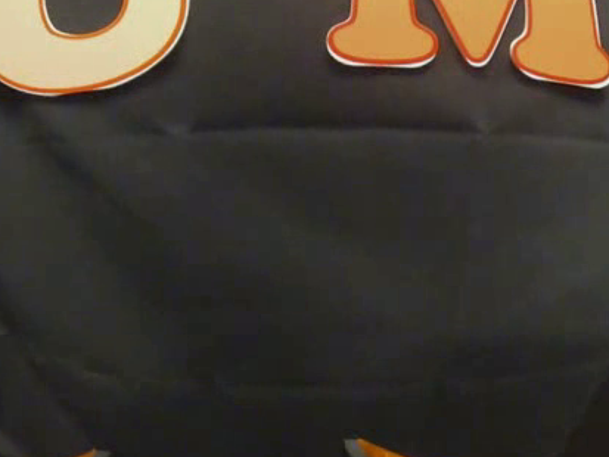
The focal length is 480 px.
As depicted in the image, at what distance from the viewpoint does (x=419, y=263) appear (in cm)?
54.5

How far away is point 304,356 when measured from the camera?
1.869ft

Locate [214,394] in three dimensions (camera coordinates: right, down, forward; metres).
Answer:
(-0.113, 0.251, 0.583)

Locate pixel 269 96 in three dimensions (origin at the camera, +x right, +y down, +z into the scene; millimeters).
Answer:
(-34, -162, 489)

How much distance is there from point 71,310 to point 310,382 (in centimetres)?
32.7

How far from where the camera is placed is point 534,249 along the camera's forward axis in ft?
1.791

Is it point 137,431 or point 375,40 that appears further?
point 137,431

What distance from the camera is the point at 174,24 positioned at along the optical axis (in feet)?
1.498

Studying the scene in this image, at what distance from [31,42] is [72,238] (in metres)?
0.284

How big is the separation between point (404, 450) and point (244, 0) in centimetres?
70.7

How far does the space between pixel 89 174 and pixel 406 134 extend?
36.1cm

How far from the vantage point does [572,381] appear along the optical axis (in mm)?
600

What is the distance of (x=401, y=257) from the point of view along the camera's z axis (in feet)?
1.779

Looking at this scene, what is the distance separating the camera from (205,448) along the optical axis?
2.007ft

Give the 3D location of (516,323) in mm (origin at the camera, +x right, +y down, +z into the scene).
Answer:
(284, 136, 569)

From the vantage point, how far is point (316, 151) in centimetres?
50.8

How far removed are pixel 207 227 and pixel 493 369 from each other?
0.434 meters

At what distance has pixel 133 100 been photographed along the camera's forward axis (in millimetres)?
484

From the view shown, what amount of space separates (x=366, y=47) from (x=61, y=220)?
0.420 metres
